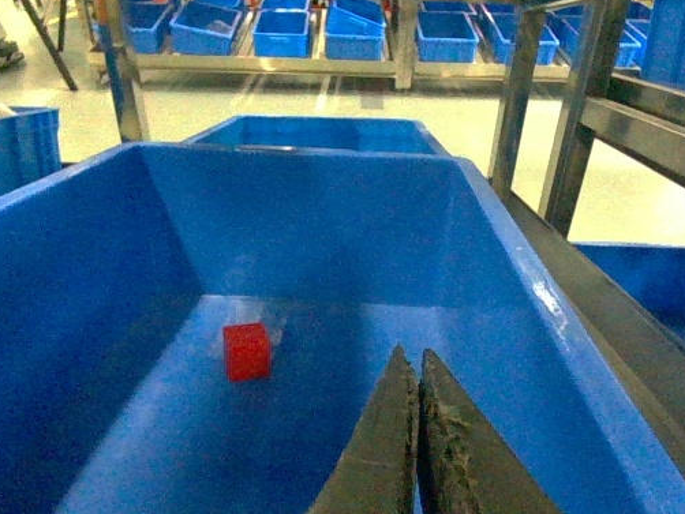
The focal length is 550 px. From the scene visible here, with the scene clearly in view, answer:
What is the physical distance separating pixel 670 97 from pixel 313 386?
594mm

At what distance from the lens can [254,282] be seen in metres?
0.610

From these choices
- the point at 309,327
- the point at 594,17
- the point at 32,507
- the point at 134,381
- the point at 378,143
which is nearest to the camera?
the point at 32,507

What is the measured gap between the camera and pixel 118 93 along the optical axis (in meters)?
0.927

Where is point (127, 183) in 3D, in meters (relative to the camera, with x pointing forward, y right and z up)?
(0.541, -0.210, 0.072)

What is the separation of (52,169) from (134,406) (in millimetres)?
694

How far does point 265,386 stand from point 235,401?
29 millimetres

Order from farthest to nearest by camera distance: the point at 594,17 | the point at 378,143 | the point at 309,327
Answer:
the point at 378,143, the point at 594,17, the point at 309,327

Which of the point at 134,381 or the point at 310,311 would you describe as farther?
the point at 310,311

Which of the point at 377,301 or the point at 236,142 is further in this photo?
the point at 236,142

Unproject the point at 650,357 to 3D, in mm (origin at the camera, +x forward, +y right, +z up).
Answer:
(486, 279, -92)

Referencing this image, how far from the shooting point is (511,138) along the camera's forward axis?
92.0cm

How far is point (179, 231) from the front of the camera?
1.954ft

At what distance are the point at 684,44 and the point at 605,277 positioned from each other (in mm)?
465

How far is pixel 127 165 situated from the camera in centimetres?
54.2

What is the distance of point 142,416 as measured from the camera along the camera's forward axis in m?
0.438

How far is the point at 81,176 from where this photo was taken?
1.518 feet

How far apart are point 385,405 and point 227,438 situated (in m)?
0.368

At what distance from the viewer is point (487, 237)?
374 mm

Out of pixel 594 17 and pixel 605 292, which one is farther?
pixel 594 17

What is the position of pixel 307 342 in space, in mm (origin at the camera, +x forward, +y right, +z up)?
(536, -33, -84)

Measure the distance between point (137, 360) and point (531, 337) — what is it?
372mm

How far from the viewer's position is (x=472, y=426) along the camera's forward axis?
0.254ft
